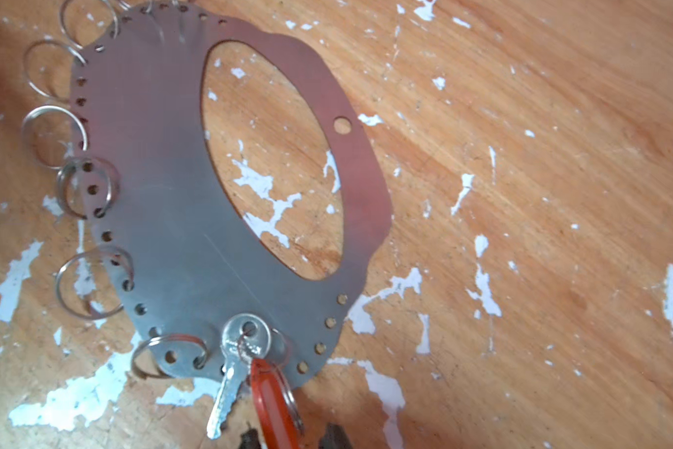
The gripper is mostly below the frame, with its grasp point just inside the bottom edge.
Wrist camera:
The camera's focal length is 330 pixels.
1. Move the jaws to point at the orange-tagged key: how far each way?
0.5 cm left, then 0.3 cm up.
